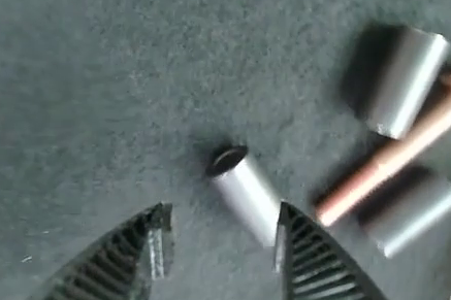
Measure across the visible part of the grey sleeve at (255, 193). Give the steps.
True size: about 1.7 cm
Edges: (231, 210), (271, 184)
Apparent size = sqrt((271 - 231)^2 + (210 - 184)^2) = 48 px
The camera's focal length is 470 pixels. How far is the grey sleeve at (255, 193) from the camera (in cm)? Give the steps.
Depth = focal length * true size / apparent size = 470 * 1.7 / 48 = 16.6 cm
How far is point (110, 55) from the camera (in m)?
0.156
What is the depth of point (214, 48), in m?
0.162
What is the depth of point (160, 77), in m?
0.162
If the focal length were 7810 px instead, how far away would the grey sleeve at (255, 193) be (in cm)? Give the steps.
Depth = focal length * true size / apparent size = 7810 * 1.7 / 48 = 276.6 cm
